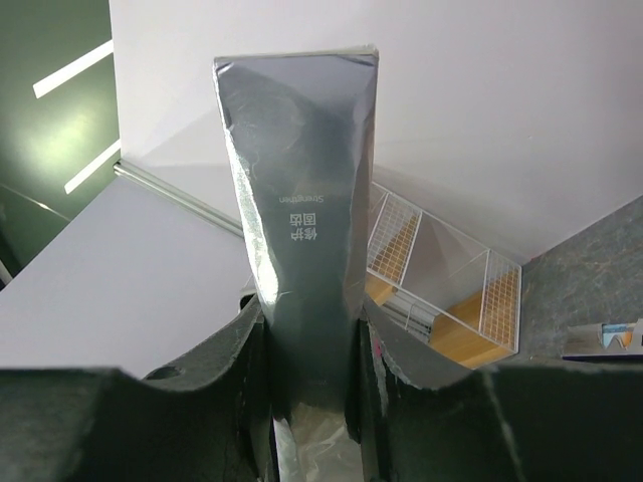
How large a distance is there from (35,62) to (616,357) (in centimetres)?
237.6

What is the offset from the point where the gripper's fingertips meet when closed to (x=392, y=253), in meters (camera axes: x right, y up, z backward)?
(0.142, -0.002, -0.608)

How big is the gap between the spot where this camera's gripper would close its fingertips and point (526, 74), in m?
0.548

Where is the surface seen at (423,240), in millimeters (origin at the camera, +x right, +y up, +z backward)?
(227, 3, -857)

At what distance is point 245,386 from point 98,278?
950 mm

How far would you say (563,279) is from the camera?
0.673 metres

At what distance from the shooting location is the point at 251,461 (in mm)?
84

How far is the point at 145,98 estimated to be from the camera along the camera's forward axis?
0.831 metres

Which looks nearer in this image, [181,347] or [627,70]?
[627,70]

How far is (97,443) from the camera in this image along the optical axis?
0.107ft

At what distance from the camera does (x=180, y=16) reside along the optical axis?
0.660m

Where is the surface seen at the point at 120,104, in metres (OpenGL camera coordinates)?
(-0.447, 0.307, -0.872)

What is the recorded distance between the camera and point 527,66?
532 millimetres

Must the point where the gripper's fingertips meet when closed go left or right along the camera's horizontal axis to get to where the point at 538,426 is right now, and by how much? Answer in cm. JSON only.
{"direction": "right", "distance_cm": 1.9}

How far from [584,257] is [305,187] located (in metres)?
0.718

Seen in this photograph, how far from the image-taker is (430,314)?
103.6cm

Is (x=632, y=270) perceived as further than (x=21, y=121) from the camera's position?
No

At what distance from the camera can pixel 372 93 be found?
8.5cm

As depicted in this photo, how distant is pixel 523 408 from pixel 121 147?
111.8 centimetres

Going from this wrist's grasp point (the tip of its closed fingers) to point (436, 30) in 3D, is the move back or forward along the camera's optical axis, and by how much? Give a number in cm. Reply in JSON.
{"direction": "forward", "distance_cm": 39.0}

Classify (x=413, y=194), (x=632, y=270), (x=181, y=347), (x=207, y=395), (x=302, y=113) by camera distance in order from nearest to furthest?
(x=207, y=395)
(x=302, y=113)
(x=632, y=270)
(x=413, y=194)
(x=181, y=347)

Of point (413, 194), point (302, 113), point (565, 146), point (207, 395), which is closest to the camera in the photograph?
point (207, 395)

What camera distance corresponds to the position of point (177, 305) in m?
0.914

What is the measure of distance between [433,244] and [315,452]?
2.568 ft

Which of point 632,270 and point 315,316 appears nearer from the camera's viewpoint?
point 315,316

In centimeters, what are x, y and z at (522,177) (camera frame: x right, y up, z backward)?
(34.3, 10.9, -65.8)
